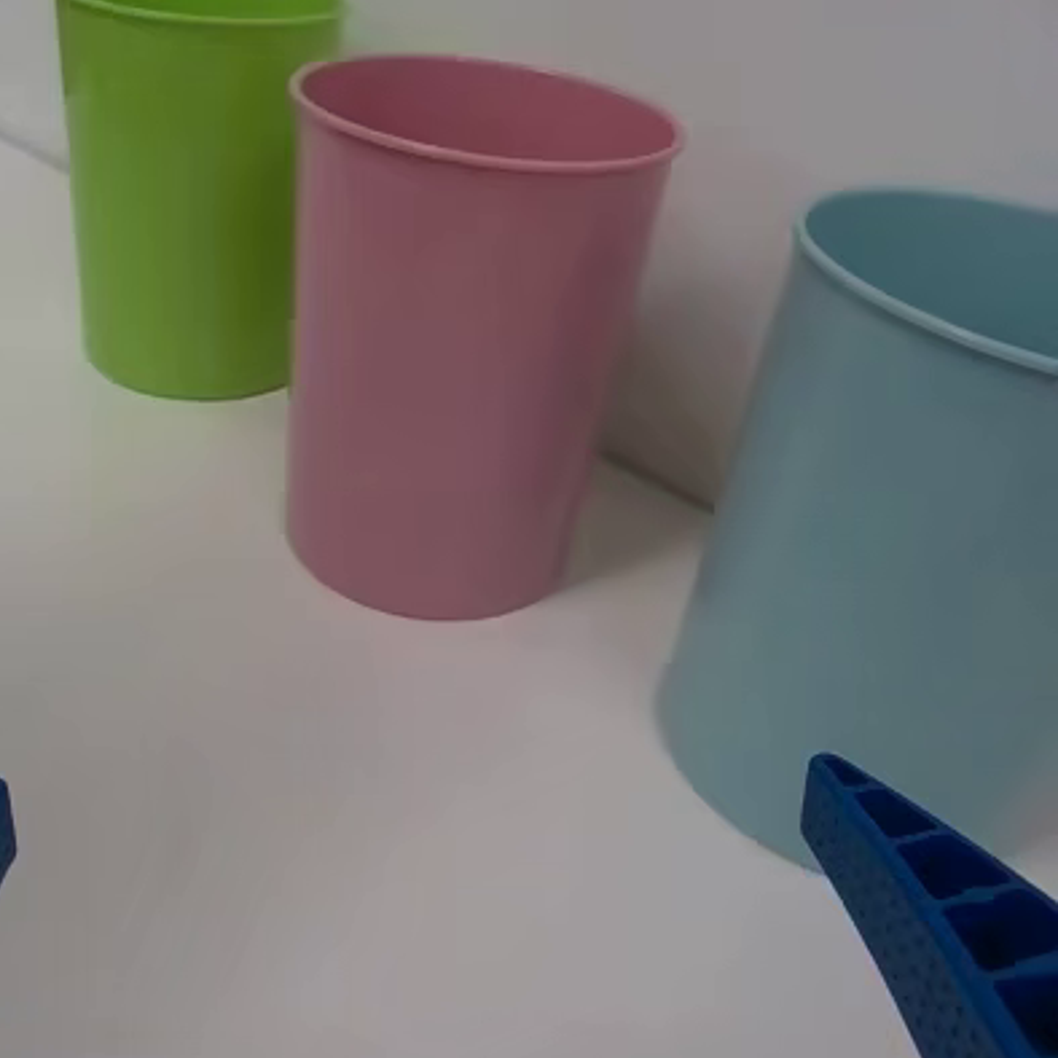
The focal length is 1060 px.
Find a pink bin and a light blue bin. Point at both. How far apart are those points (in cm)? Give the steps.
Pink bin: at (465, 285), depth: about 39.7 cm
Light blue bin: at (884, 535), depth: about 32.9 cm
Difference across the image: about 15.6 cm
Depth difference = 39.7 - 32.9 = 6.8 cm
Distance = sqrt(difference across the image^2 + depth difference^2) = sqrt(15.6^2 + 6.8^2) = 17.0 cm
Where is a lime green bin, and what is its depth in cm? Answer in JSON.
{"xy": [178, 119], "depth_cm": 53.8}
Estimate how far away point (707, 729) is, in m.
0.41
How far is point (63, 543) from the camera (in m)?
0.51
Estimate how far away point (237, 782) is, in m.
0.41
